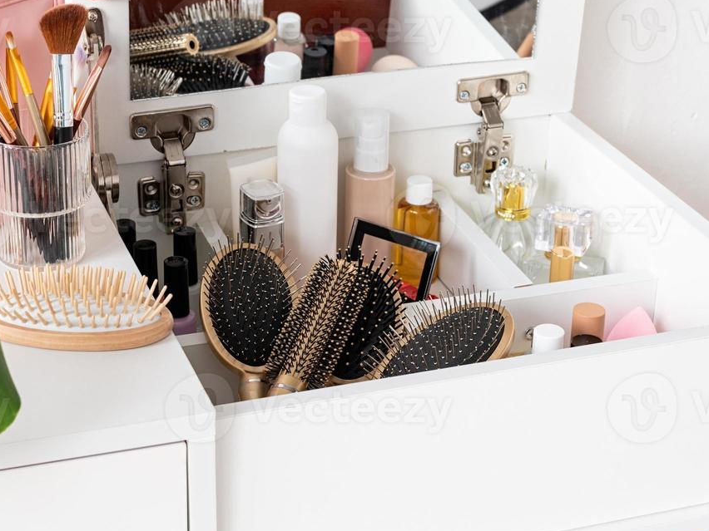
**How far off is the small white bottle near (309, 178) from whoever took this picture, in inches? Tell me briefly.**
The depth of the small white bottle near (309, 178) is 56.6 inches.

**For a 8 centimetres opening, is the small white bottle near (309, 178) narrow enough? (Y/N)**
Y

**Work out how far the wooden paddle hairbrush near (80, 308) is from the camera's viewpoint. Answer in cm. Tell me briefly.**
The wooden paddle hairbrush near (80, 308) lies at roughly 122.6 centimetres from the camera.

